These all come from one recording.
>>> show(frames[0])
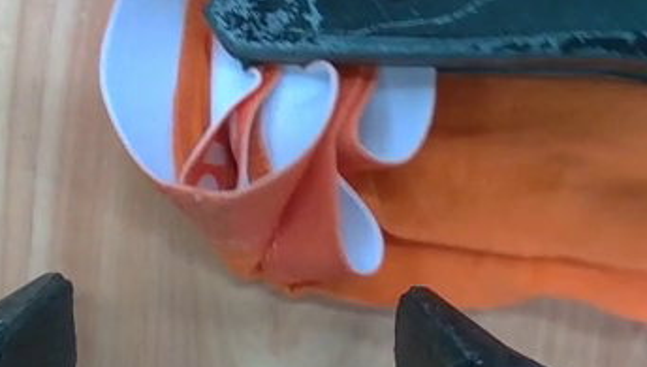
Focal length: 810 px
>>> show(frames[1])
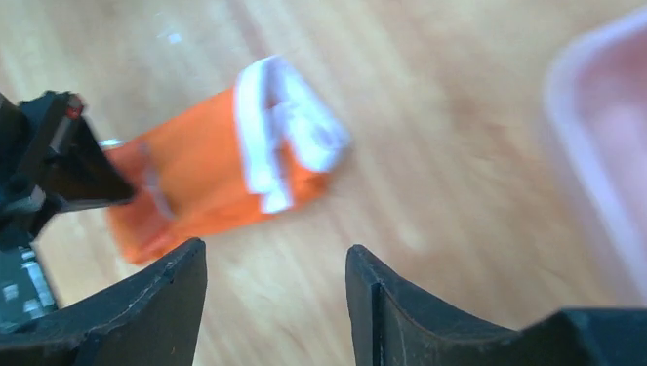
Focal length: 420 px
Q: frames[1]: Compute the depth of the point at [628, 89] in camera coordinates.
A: Somewhere near 26.4 cm.
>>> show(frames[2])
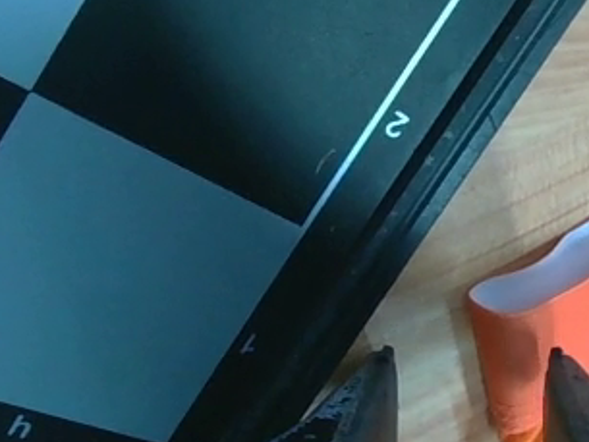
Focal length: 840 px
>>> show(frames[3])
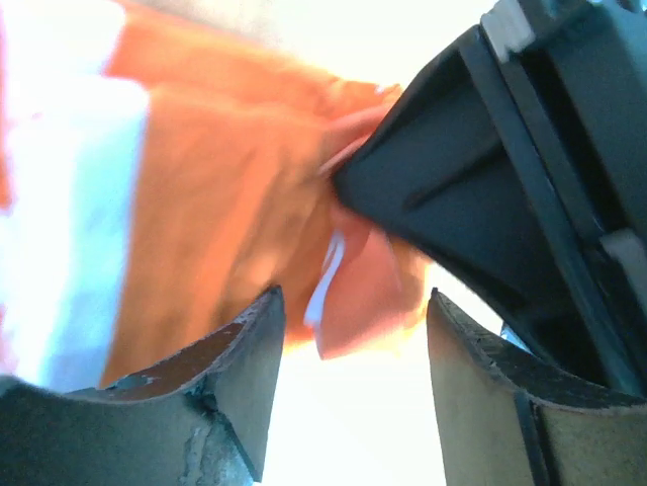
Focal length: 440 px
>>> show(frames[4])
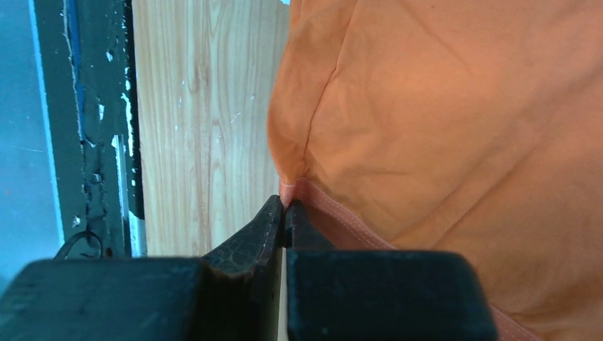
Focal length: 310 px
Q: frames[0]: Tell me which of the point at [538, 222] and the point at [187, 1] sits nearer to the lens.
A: The closer one is the point at [187, 1].
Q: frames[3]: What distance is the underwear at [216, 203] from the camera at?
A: Looks like 13.4 cm.
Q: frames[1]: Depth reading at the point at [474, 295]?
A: I'd estimate 28.0 cm.
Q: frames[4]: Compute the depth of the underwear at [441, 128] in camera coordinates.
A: 11.3 cm or so.
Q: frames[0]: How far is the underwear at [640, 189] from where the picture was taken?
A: About 16.3 cm.
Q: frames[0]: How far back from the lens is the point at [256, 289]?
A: Close to 17.6 cm.
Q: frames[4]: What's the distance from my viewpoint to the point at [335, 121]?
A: Looks like 13.6 cm.
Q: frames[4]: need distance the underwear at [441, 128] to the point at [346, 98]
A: roughly 4.0 cm
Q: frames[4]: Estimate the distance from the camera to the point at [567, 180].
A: Looks like 9.8 cm.
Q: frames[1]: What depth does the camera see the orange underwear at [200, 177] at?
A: 31.0 cm from the camera.
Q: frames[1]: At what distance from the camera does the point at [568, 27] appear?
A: That's 27.5 cm.
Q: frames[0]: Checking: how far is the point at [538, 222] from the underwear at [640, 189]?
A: It's about 2.1 cm.
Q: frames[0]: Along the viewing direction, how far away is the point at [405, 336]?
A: Close to 13.6 cm.
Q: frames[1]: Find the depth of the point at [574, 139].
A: Its depth is about 27.1 cm.
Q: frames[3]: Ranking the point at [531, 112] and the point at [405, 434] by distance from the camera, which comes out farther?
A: The point at [405, 434] is further.
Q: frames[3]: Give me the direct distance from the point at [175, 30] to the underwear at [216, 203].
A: ~4.7 cm
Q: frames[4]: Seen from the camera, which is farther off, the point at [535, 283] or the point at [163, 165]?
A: The point at [163, 165], I'd say.
